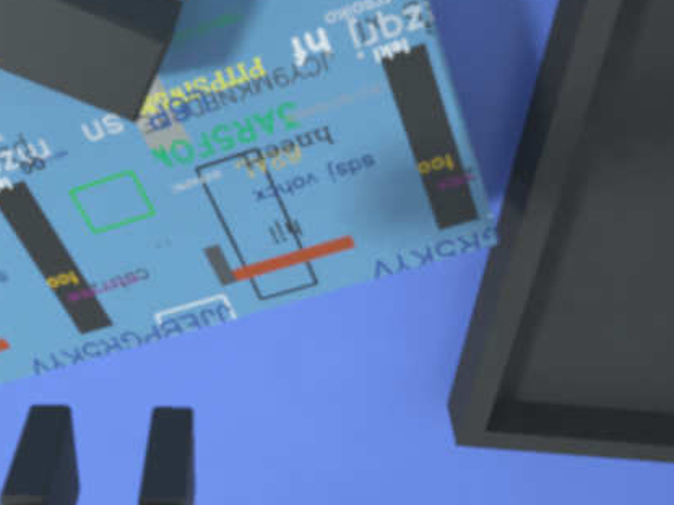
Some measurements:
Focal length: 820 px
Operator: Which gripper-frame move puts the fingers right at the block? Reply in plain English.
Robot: Looks like 20 millimeters left, 64 millimeters up and 45 millimeters forward.
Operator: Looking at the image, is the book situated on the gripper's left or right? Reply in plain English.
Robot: It's right for the book.
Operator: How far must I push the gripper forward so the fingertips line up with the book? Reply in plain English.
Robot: 69 millimeters or so.
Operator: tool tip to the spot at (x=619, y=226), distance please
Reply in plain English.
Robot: 158 millimeters away.
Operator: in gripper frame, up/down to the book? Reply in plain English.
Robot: Just 32 millimeters up.
